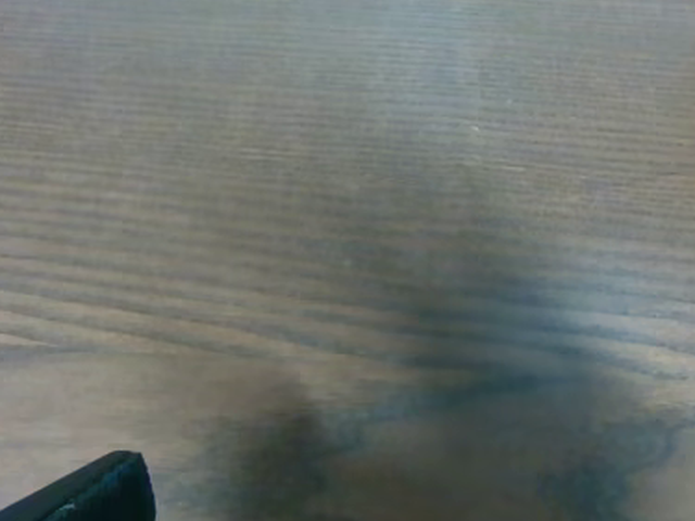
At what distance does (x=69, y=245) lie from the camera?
0.222m

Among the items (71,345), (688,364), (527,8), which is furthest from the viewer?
(527,8)

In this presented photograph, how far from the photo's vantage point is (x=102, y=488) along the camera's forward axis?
8.9 cm

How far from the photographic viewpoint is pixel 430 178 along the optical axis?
0.219 meters

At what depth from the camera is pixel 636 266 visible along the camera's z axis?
0.193 metres

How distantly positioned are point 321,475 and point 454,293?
0.070 m

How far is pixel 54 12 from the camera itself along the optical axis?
0.283 metres

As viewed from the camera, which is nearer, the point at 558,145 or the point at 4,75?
the point at 558,145

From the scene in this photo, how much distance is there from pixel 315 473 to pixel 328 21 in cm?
18.7

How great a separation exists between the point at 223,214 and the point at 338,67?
0.080 meters

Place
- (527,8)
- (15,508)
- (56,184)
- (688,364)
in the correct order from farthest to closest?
(527,8) → (56,184) → (688,364) → (15,508)

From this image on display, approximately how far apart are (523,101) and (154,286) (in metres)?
0.153

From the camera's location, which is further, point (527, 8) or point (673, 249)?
point (527, 8)

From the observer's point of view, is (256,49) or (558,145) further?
(256,49)

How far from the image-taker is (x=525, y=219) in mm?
207

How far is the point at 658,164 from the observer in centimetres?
21.2

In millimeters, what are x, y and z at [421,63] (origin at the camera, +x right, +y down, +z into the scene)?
(31, -81, 247)

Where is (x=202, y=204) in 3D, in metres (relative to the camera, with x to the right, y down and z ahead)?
(-0.051, -0.020, 0.224)

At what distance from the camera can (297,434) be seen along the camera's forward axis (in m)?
0.180

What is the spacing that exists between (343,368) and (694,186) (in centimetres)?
14.2

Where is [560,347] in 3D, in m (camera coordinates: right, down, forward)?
(0.067, 0.028, 0.183)

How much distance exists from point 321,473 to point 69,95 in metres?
0.184

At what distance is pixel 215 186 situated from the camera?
0.227 meters
